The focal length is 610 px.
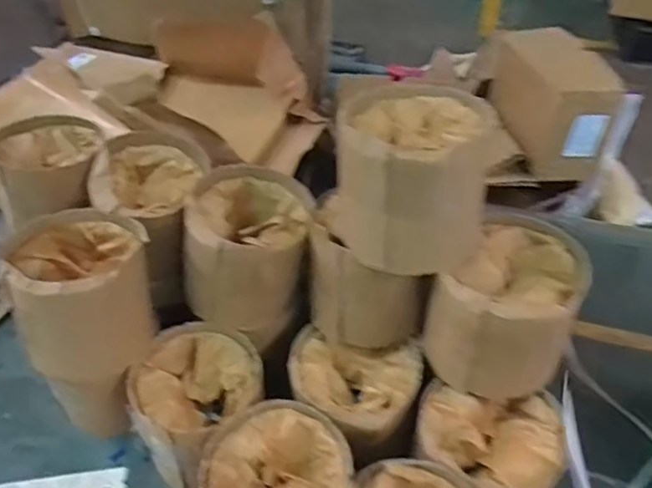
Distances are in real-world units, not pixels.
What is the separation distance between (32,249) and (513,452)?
46.2 cm

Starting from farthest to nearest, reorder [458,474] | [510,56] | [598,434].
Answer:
[510,56] > [598,434] > [458,474]

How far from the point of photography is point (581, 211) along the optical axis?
1.035m

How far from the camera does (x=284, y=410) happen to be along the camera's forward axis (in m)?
0.529

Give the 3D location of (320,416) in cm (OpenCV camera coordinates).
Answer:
(-0.4, 14.6, 51.7)

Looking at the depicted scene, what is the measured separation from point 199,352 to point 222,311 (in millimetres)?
49

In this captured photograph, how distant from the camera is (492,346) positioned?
1.613 ft

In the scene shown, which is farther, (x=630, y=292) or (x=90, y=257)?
(x=630, y=292)

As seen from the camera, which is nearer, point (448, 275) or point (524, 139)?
point (448, 275)

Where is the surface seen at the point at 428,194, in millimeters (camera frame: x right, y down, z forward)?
(76, -37, 457)

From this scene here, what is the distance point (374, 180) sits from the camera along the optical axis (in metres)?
0.457

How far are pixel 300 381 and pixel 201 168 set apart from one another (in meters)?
0.246

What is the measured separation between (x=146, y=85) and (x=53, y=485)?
0.403m

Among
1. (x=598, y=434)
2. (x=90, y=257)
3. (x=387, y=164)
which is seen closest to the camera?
(x=387, y=164)

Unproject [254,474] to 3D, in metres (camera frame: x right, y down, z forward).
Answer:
(-0.060, 0.191, 0.504)

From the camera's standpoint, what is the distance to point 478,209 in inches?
19.91

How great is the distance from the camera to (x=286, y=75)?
819 millimetres

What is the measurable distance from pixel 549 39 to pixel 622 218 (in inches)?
12.25

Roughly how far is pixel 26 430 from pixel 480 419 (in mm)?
454

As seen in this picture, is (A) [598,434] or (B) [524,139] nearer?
(A) [598,434]

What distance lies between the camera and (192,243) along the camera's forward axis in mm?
544

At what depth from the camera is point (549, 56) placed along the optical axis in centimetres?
87.2

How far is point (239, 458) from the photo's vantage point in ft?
1.649
